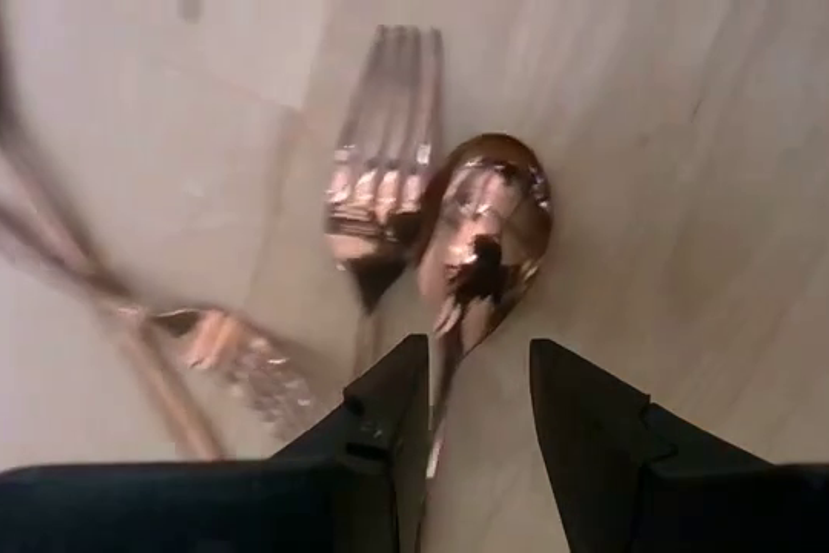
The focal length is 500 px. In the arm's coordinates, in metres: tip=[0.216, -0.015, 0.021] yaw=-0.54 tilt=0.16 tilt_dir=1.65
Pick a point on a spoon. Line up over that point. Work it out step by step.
Spoon: pixel (482, 231)
Where the gripper would land: (483, 326)
Gap right in the picture ≈ -0.001 m
Gap up in the picture ≈ 0.026 m
Picture right, in the arm's axes = (cos(yaw), sin(yaw)) = (cos(-0.54), sin(-0.54)) = (0.858, -0.514)
Picture up, in the arm's axes = (-sin(yaw), cos(yaw)) = (0.514, 0.858)
Move = gap right × picture right + gap up × picture up = -0.001 × (0.858, -0.514) + 0.026 × (0.514, 0.858) = (0.013, 0.023) m
New position = tip + move = (0.216, -0.015) + (0.013, 0.023) = (0.229, 0.008) m
Distance to move = √(0.013² + 0.023²) = 0.026 m
Lined up to begin with (within 0.02 m)? 0.026 ≥ 0.02, so no
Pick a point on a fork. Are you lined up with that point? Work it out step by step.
Fork: pixel (387, 169)
Where the gripper would land: (483, 326)
Gap right in the picture ≈ -0.027 m
Gap up in the picture ≈ 0.042 m
Picture right, in the arm's axes = (cos(yaw), sin(yaw)) = (cos(-0.54), sin(-0.54)) = (0.858, -0.514)
Picture up, in the arm's axes = (-sin(yaw), cos(yaw)) = (0.514, 0.858)
Move = gap right × picture right + gap up × picture up = -0.027 × (0.858, -0.514) + 0.042 × (0.514, 0.858) = (-0.002, 0.050) m
New position = tip + move = (0.216, -0.015) + (-0.002, 0.050) = (0.214, 0.035) m
Distance to move = √((-0.002)² + 0.050²) = 0.050 m
Lined up (within 0.02 m)? 0.050 ≥ 0.02, so no
